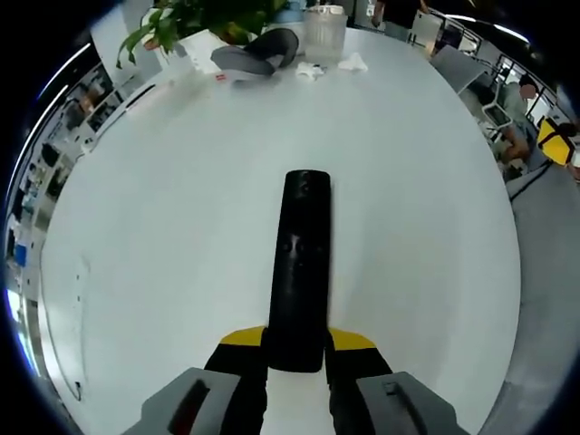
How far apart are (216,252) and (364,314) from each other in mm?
124

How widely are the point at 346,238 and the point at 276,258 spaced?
0.185 ft

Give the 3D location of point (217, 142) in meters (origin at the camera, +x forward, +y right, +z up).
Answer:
(0.188, -0.096, 0.104)

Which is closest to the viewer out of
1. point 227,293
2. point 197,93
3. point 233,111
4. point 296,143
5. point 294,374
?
point 294,374

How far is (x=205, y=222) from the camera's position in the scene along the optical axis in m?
0.153

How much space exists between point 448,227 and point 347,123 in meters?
0.157

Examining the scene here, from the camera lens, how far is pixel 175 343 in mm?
117

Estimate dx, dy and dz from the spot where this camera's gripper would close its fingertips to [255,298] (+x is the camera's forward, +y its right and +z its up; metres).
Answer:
(0.007, -0.030, 0.003)

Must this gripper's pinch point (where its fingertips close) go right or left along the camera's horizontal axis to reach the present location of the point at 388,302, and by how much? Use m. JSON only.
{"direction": "right", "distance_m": 0.068}

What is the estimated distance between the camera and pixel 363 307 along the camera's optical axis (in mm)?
126

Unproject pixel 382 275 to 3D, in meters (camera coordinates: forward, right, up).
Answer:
(0.134, 0.063, -0.032)

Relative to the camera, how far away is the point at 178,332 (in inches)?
4.74

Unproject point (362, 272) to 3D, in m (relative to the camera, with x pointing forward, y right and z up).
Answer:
(0.135, 0.046, -0.029)

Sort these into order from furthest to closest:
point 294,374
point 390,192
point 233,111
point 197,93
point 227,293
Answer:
point 197,93, point 233,111, point 390,192, point 227,293, point 294,374

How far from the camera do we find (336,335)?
0.088 metres

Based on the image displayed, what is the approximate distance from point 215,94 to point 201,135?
0.389ft

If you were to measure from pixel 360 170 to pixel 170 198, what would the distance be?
0.192 meters

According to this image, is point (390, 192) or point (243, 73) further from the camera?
point (243, 73)

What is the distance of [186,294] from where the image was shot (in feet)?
0.433

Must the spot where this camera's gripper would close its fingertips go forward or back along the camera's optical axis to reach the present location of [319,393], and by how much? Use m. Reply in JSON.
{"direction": "back", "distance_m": 0.021}

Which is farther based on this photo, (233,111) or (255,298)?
(233,111)

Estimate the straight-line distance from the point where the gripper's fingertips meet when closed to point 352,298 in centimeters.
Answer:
4.1

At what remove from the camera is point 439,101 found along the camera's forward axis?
23.3cm

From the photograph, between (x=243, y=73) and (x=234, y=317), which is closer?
(x=234, y=317)

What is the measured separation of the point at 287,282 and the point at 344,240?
5.7 cm

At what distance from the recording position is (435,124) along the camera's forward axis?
20.1 centimetres

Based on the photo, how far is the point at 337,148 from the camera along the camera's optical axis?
0.177 meters
